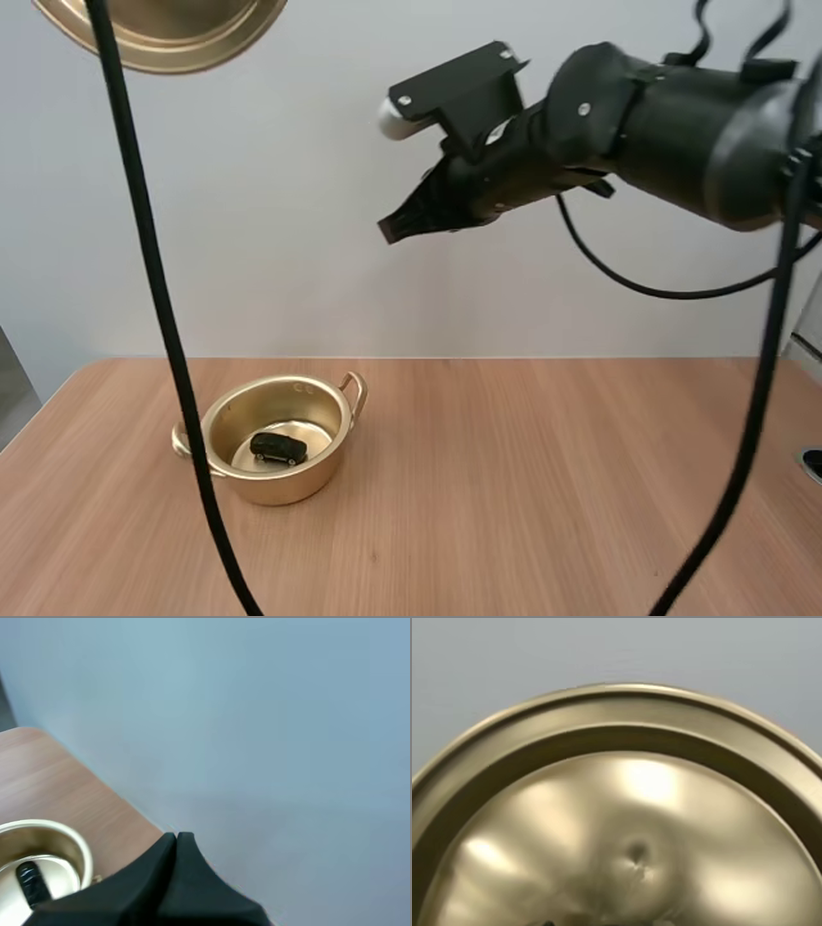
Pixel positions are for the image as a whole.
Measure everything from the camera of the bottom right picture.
<question>i need the depth for the spot at pixel 443,690
Answer in m.</question>
<answer>0.387</answer>
<question>i need the depth for the spot at pixel 602,635
Answer in m.</question>
<answer>0.371</answer>
<question>i need the depth for the spot at pixel 451,625
Answer in m.</question>
<answer>0.399</answer>
<question>i need the depth for the spot at pixel 490,621
Answer in m.</question>
<answer>0.393</answer>
<question>i need the depth for the spot at pixel 813,670
Answer in m.</question>
<answer>0.331</answer>
<question>i need the depth for the spot at pixel 762,627
Answer in m.</question>
<answer>0.346</answer>
<question>Along the viewing direction, how far away is the spot at pixel 745,654 in m?</question>
<answer>0.344</answer>
